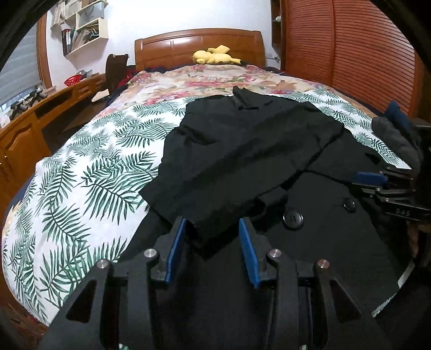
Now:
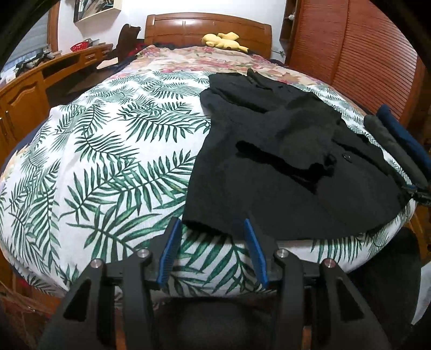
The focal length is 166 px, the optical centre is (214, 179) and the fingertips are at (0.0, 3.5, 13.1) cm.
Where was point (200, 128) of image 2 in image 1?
[142, 203]
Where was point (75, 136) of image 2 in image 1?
[43, 211]
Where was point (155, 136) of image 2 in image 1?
[105, 212]
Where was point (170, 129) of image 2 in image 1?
[118, 202]
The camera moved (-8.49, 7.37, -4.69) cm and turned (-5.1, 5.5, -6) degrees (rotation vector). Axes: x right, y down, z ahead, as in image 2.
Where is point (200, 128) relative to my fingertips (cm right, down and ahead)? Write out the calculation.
Same point in image 1: (142, 203)
Lens distortion: small
With the camera's turn undone = (142, 203) rotated by (5.1, -5.5, 6) degrees = (121, 180)
Shift in x = 121 - 200 = -79 px
Pixels from centre = 121 - 214 = -93 px
Depth = (focal length · move right - pixels from centre · move ahead) / shift = (166 · (-8.49) - (-93) · (-4.69)) / (-79) = (-1409.34 - 436.17) / (-79) = -1845.51 / (-79) = 23.4 cm
Right of the camera ≈ -2.1 cm
Down from the camera ≈ -7.4 cm
From the fingertips = (right, down, depth) - fingertips = (-2.1, -7.4, 23.4) - (0.0, 3.5, 13.1) = (-2.1, -10.9, 10.3) cm
Is that point where the fingertips would close? no
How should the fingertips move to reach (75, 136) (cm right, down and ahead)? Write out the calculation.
Same point in image 1: (43, 211)
Lens distortion: too large to triangulate
Depth ≈ 17.9 cm
Right of the camera ≈ -21.0 cm
Down from the camera ≈ -6.5 cm
From the fingertips = (right, down, depth) - fingertips = (-21.0, -6.5, 17.9) - (0.0, 3.5, 13.1) = (-21.0, -10.0, 4.8) cm
Is that point where the fingertips would close? no
